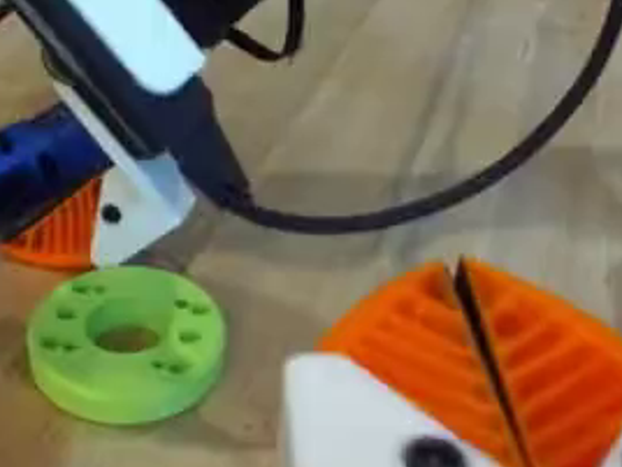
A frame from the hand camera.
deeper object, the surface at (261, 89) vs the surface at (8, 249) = surface at (261, 89)
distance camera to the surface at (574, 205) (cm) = 53.5
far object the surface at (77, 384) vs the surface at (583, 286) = surface at (583, 286)
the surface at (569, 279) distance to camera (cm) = 47.2
